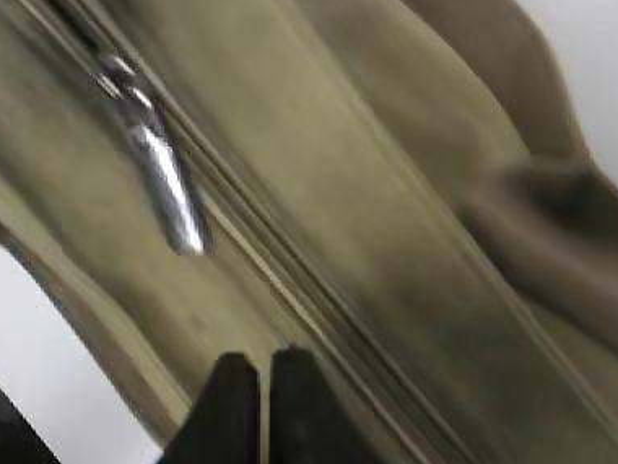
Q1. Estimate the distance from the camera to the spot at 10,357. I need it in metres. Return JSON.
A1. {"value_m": 0.396}

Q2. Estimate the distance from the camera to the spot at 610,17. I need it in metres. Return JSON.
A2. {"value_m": 0.347}

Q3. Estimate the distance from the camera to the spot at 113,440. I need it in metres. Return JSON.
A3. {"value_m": 0.383}

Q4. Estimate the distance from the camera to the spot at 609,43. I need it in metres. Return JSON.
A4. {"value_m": 0.347}

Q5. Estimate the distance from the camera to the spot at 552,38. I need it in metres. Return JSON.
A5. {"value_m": 0.351}

